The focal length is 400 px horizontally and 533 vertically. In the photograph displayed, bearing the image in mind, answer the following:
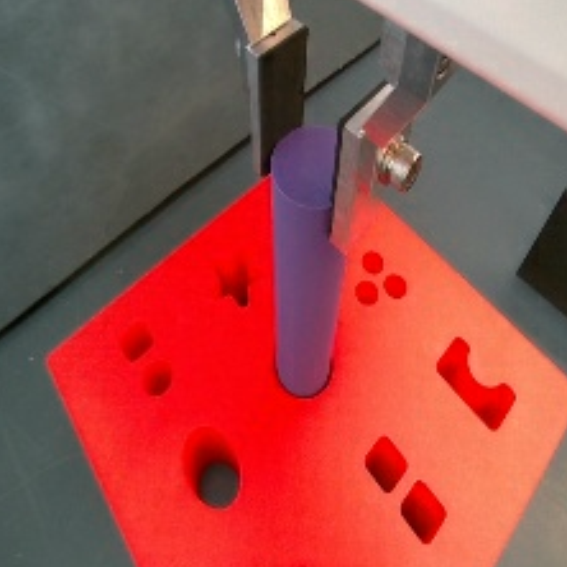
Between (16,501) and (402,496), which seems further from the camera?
(16,501)

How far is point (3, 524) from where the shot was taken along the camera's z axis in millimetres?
249

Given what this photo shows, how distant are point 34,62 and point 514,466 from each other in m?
0.382

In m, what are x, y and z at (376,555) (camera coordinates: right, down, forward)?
(0.046, 0.100, 0.197)

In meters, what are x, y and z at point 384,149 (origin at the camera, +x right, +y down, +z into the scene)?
(0.028, -0.028, 0.112)

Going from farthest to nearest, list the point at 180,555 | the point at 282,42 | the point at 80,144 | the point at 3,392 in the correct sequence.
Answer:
the point at 80,144
the point at 3,392
the point at 180,555
the point at 282,42

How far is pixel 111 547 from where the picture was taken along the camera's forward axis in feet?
0.797

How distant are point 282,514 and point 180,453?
0.198 feet

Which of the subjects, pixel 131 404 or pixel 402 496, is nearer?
pixel 402 496

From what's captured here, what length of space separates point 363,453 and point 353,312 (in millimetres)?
67

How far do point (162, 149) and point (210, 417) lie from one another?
0.657 feet

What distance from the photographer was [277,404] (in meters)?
0.231

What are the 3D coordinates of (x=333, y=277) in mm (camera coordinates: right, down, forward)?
(21, -2, 165)

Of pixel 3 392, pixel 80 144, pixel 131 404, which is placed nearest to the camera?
pixel 131 404

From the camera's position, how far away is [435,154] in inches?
15.53

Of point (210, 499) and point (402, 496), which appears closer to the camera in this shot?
point (402, 496)

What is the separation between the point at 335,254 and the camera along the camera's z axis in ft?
0.512

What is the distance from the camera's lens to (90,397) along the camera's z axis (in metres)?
0.233

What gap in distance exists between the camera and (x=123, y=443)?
0.726ft

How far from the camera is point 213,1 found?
36.7 cm

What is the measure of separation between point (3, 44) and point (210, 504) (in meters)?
0.288

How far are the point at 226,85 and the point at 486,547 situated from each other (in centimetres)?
33.7

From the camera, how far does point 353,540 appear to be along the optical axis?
7.88 inches
